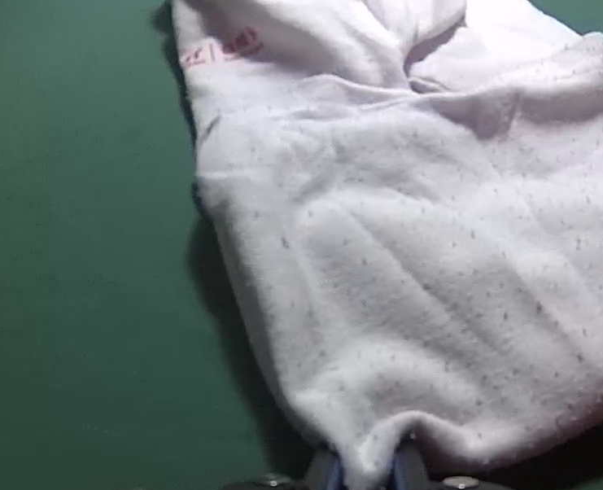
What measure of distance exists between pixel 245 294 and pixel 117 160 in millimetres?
137

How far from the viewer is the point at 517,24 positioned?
1.089 ft

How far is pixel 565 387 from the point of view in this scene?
15.1cm

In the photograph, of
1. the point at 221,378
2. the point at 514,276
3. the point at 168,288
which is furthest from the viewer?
the point at 168,288

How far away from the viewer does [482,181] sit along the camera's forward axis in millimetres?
206

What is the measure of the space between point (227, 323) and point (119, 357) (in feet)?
0.133

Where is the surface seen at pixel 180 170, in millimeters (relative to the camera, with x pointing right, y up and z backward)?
(-56, 34, -273)

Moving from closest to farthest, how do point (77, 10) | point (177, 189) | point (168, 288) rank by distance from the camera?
point (168, 288) < point (177, 189) < point (77, 10)

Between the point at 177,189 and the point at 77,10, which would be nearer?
the point at 177,189

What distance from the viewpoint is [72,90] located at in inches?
13.20

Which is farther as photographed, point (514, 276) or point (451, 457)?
point (514, 276)

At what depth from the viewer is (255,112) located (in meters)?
0.231

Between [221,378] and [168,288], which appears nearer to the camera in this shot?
[221,378]

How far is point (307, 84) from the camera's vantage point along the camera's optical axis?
25.6cm

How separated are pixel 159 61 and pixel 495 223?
242 millimetres

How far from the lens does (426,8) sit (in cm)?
30.9

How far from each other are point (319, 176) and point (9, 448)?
0.463 ft

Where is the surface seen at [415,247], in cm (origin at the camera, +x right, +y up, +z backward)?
(3.4, 0.0, -18.0)

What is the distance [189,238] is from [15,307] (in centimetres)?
7.7

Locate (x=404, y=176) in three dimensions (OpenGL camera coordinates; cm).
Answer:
(3.5, 2.4, -20.6)

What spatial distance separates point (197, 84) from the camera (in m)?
0.297

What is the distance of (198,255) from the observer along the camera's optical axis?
23.5 cm

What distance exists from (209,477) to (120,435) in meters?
0.034
